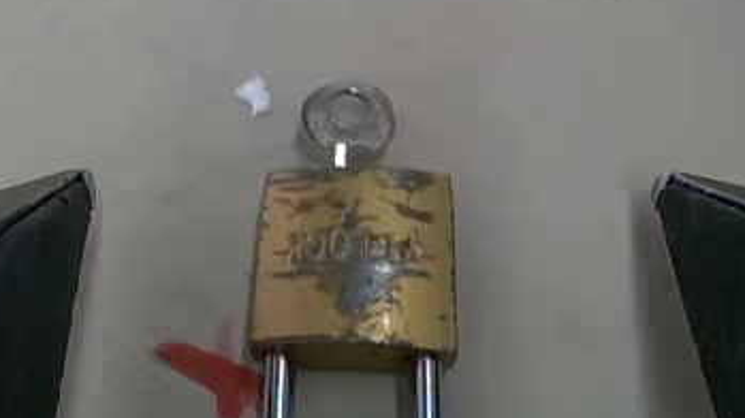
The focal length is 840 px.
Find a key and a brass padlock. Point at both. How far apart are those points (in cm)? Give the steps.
Key: pixel (349, 118), depth ~ 11.6 cm
Brass padlock: pixel (353, 267), depth ~ 9.6 cm
Offset in the image plane ~ 1.8 cm
Depth offset = 11.6 - 9.6 = 2.0 cm
Total distance = sqrt(offset in the image plane**2 + depth offset**2) = sqrt(1.8**2 + 2.0**2) = 2.7 cm
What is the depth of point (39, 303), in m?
0.08
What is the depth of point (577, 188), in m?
0.11
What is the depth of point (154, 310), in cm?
10.6
